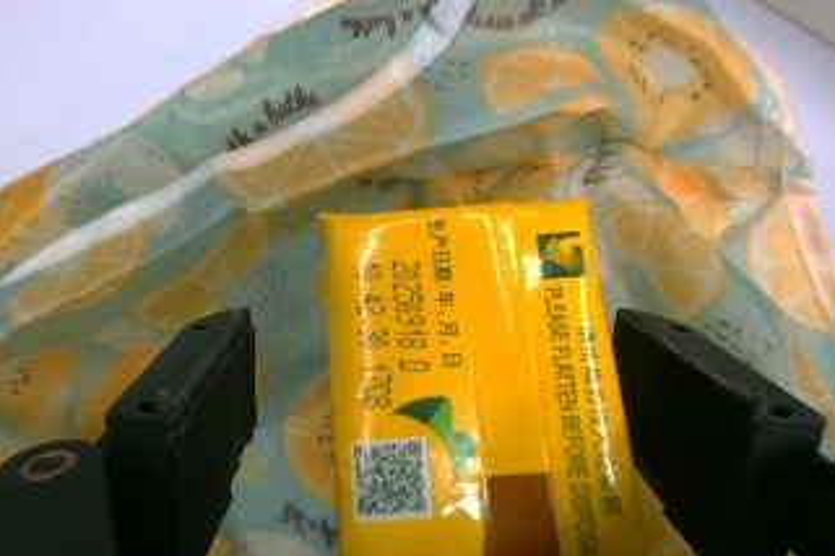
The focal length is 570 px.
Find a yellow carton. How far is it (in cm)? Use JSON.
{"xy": [487, 507], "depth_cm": 7.2}
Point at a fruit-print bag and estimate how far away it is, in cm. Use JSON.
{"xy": [412, 102], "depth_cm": 13.1}
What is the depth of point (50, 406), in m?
0.163
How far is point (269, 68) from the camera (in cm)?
13.6
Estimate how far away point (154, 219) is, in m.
0.125
